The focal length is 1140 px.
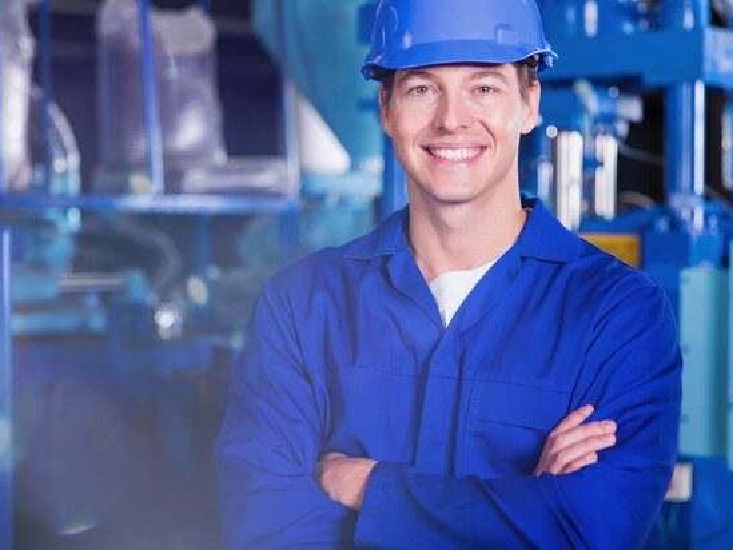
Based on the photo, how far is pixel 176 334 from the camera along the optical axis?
3.95 meters

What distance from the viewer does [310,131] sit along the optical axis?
167 inches

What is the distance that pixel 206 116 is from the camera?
13.4ft

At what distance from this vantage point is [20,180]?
11.6 ft

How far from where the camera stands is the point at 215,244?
7955mm

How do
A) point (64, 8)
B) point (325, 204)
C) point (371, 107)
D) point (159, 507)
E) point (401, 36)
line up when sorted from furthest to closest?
point (64, 8), point (325, 204), point (159, 507), point (371, 107), point (401, 36)

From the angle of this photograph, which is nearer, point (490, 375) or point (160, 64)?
point (490, 375)

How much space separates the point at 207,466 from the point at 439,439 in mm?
2617

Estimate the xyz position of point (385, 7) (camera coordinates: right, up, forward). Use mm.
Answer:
(21, 300, 1280)

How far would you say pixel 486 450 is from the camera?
1.31 metres

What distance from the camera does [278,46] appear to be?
410 cm

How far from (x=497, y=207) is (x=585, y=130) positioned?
1454 millimetres

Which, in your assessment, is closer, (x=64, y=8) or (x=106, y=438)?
(x=106, y=438)

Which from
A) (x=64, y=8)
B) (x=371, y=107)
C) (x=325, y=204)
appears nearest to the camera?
(x=371, y=107)

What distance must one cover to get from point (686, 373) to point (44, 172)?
2540 millimetres

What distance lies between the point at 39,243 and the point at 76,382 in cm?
112

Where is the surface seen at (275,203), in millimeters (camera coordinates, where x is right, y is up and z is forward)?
(-308, 242, 3865)

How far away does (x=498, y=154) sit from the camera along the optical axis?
1.25m

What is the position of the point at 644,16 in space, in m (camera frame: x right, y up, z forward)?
(0.65, 0.60, 2.67)

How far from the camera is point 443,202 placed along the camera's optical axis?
131 cm

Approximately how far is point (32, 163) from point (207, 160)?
122 cm

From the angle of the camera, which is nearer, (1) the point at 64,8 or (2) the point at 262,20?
(2) the point at 262,20

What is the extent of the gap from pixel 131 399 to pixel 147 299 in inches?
26.6
